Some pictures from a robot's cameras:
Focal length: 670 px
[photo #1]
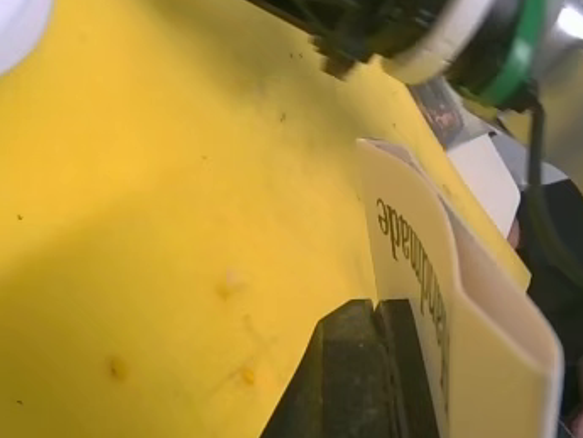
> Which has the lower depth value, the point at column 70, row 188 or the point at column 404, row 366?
the point at column 404, row 366
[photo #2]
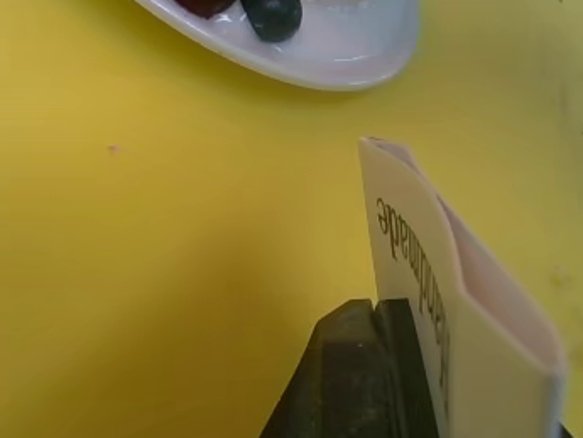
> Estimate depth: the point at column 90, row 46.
roughly 13.0 centimetres
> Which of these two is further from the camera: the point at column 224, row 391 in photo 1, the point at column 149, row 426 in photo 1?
the point at column 224, row 391 in photo 1
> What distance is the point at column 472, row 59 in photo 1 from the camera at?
roughly 23.0 centimetres
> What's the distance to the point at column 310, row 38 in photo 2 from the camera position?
roughly 15.0 centimetres
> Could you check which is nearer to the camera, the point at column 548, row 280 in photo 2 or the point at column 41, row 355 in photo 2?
the point at column 41, row 355 in photo 2
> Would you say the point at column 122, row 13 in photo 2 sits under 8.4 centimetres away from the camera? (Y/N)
N
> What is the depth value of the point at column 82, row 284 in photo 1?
roughly 15.2 centimetres
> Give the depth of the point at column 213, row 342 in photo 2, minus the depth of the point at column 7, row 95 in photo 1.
-5.5 centimetres
